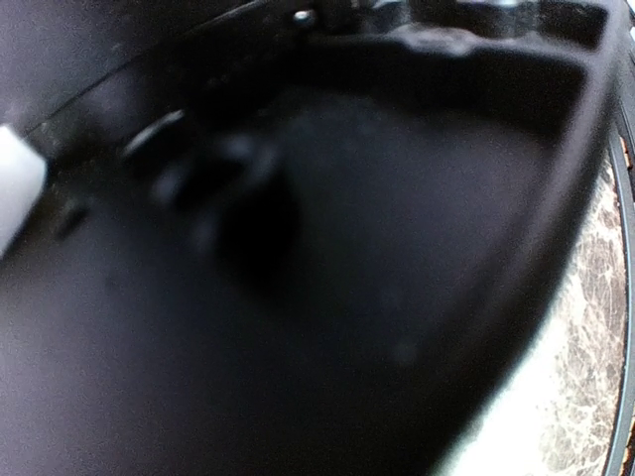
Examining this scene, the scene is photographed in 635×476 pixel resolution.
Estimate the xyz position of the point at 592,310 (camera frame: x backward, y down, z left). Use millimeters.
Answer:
(-103, 29, -116)

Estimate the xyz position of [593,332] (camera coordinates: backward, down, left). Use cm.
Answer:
(-10.1, 3.8, -11.5)

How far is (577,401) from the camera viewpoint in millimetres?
95

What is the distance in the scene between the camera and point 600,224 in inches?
4.37

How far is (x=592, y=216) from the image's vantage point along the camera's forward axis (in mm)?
113

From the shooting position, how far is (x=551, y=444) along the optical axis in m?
0.093

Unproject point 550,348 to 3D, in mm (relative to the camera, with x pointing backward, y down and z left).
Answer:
(-105, 42, -93)

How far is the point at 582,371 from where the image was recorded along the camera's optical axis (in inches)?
3.87

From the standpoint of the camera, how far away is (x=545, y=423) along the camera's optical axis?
0.097 meters

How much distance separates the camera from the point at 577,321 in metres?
0.104

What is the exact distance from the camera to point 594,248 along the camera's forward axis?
0.359ft

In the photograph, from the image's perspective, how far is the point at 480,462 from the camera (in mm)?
99
